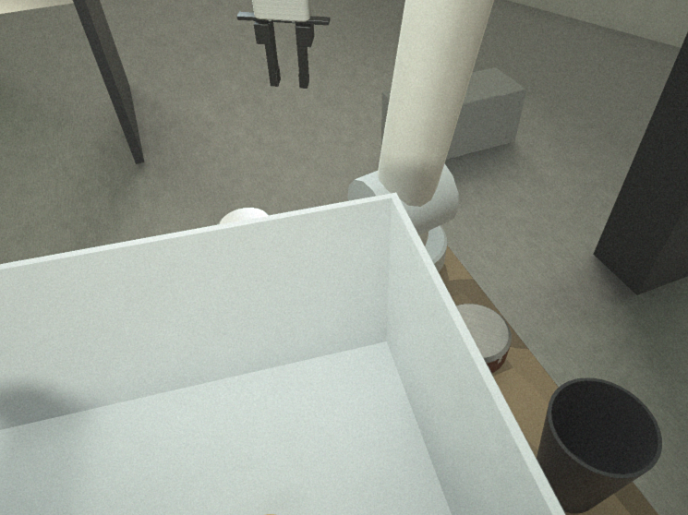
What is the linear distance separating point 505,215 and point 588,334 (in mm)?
621

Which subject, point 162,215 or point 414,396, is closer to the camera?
point 414,396

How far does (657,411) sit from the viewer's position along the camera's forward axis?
1.452 metres

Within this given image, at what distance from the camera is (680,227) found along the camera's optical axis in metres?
1.549

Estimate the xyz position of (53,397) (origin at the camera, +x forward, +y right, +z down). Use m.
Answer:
(0.536, -0.301, 0.145)

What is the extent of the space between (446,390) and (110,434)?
0.363 metres

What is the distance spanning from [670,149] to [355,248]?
1.390m

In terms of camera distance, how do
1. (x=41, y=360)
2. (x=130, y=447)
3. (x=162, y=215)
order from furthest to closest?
(x=162, y=215)
(x=130, y=447)
(x=41, y=360)

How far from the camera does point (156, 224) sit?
2126mm

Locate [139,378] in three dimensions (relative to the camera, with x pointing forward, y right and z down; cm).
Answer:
(55.0, -21.7, 12.9)

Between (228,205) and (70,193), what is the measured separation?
731 millimetres

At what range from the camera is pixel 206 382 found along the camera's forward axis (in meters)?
0.583

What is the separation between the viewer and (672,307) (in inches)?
67.52

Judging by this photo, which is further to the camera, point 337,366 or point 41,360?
point 337,366

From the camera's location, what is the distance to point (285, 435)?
0.534 meters

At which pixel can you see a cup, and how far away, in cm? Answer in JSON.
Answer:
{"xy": [596, 439], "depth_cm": 47.9}

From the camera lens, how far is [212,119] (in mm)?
2723

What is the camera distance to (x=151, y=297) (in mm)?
474
